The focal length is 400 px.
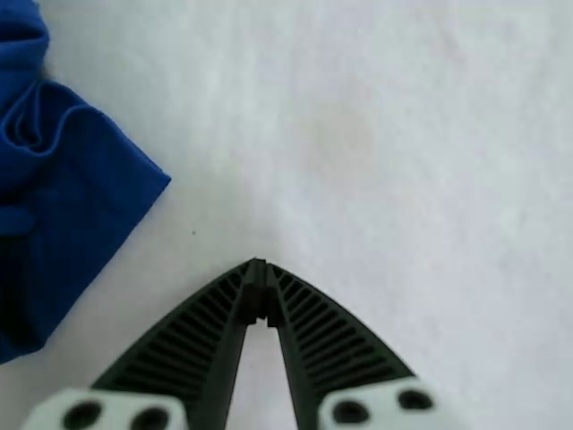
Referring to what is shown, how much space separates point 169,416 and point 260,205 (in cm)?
6.9

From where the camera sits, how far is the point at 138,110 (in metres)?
0.126

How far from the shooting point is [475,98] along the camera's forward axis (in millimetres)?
114

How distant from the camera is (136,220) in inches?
5.01

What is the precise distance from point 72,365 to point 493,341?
13.9 centimetres

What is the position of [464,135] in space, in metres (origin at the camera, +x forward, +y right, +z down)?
(0.116, 0.051, -0.023)

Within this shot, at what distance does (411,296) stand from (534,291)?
3.5 centimetres

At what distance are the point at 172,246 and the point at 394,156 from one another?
75mm

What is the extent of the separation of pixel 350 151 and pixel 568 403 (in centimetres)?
10.2

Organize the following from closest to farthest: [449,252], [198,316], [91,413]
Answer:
[91,413], [198,316], [449,252]

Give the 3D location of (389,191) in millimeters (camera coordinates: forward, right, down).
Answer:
(121, 31, -7)

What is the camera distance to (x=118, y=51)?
0.407ft

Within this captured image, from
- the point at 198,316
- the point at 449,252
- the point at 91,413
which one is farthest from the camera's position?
the point at 449,252

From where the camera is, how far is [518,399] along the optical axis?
4.92 inches

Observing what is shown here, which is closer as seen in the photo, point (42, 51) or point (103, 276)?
point (42, 51)

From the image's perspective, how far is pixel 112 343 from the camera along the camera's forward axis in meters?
0.138

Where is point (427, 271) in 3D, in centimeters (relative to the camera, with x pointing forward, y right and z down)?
(12.3, 4.3, 1.7)

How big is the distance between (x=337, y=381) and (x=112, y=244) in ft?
0.279

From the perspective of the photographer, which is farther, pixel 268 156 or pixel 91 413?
pixel 268 156

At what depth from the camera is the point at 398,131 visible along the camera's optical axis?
0.387 ft

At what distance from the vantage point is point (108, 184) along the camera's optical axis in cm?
12.3

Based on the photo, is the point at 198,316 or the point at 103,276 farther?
the point at 103,276

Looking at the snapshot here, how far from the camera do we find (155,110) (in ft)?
0.411
